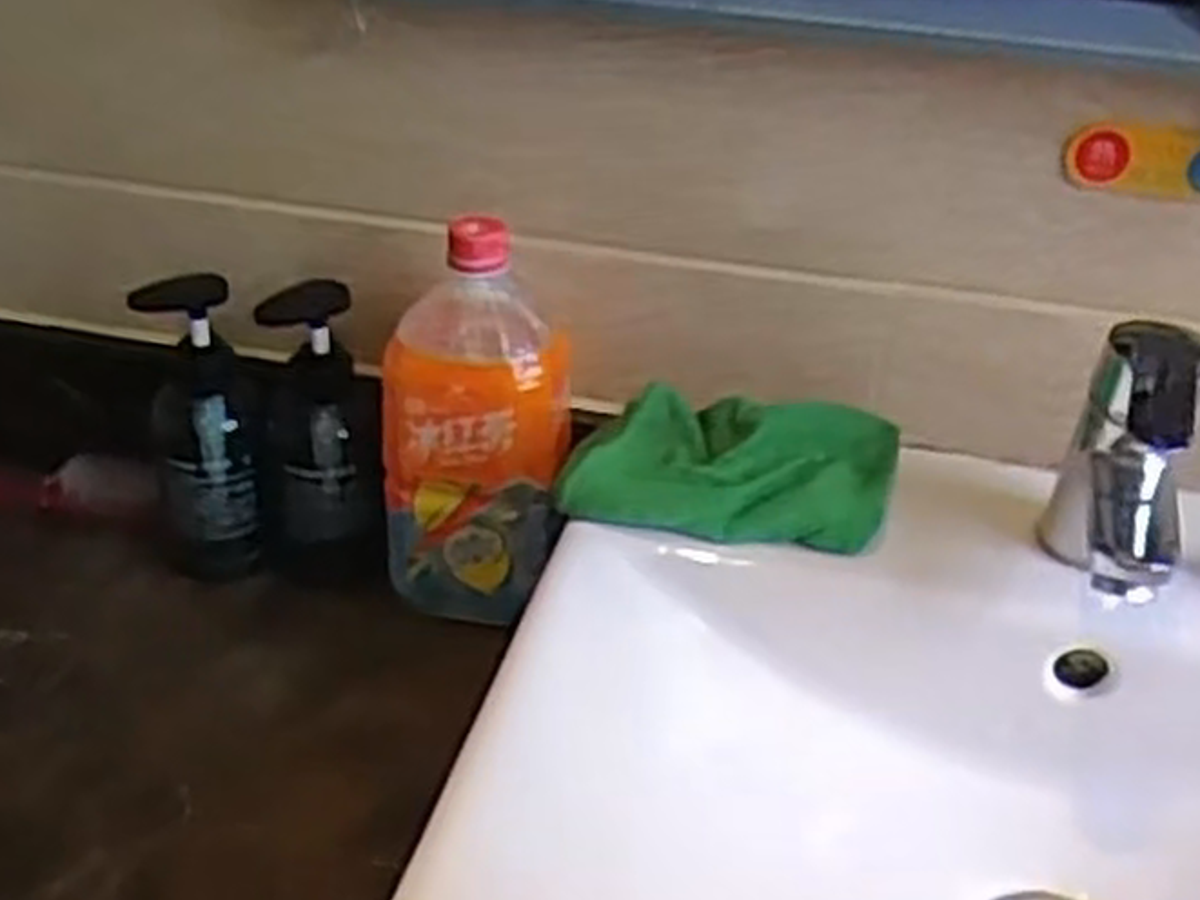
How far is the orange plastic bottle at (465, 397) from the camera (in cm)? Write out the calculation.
Opposite edges: (475, 216), (475, 624)
True size ≈ 21.9 cm
Apparent size = 624 - 216 = 408 px
Focal length ≈ 1450 px
Distance = focal length · true size / apparent size = 1450 · 21.9 / 408 = 77.8 cm
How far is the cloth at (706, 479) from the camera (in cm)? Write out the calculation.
Opposite edges: (571, 452), (893, 487)
True size ≈ 15.1 cm
Apparent size = √((893 - 571)² + (487 - 452)²) = 324 px
Distance = focal length · true size / apparent size = 1450 · 15.1 / 324 = 67.6 cm
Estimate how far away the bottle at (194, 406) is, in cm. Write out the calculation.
Opposite edges: (179, 274), (229, 578)
True size ≈ 17.4 cm
Apparent size = √((229 - 179)² + (578 - 274)²) = 308 px
Distance = focal length · true size / apparent size = 1450 · 17.4 / 308 = 81.9 cm
